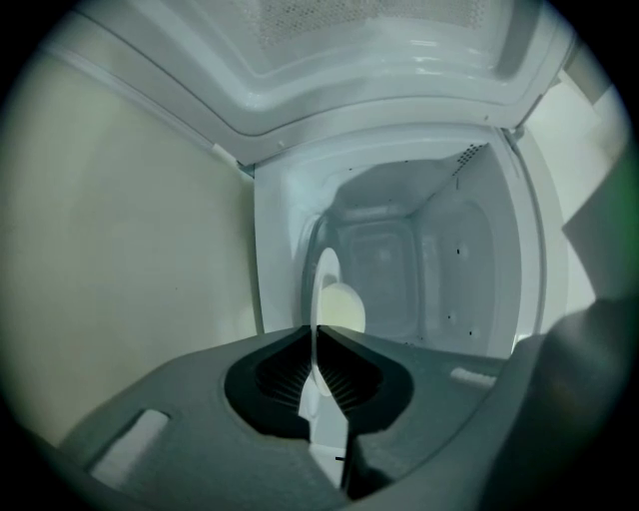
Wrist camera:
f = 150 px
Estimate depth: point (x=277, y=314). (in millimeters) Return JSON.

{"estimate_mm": 111}

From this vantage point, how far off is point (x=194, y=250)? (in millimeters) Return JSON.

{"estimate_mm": 82}

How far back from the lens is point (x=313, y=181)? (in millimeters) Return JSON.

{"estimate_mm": 138}

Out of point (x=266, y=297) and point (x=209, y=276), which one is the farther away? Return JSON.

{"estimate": "point (x=266, y=297)"}

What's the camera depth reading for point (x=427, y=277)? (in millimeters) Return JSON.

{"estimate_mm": 264}

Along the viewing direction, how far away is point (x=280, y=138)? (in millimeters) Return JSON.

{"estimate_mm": 87}

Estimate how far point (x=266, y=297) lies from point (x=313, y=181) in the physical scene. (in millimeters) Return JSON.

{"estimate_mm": 114}

